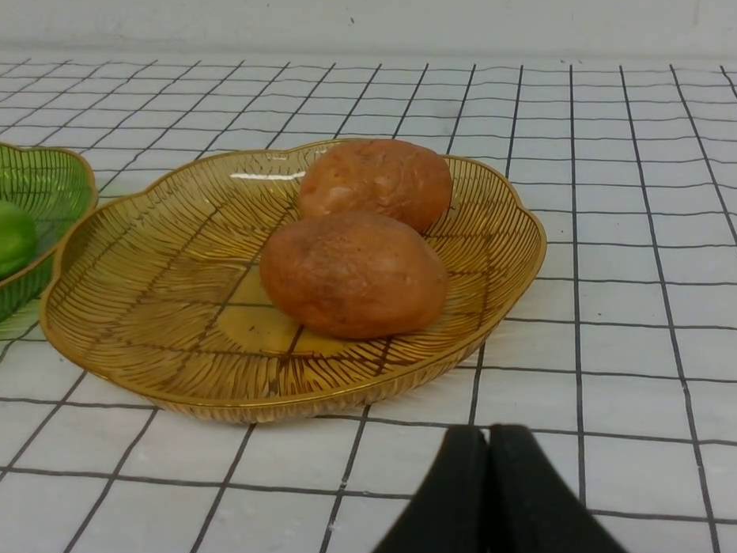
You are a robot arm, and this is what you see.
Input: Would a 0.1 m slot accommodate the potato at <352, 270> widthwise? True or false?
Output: True.
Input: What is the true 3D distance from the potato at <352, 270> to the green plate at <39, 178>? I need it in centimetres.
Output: roughly 27.7 cm
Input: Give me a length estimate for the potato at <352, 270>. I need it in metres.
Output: Estimated 0.090 m.
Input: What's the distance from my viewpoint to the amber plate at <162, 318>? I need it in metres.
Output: Estimated at 0.379 m.
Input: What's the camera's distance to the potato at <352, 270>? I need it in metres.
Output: Roughly 0.327 m.
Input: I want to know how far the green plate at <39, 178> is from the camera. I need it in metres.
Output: The camera is 0.472 m from the green plate at <39, 178>.
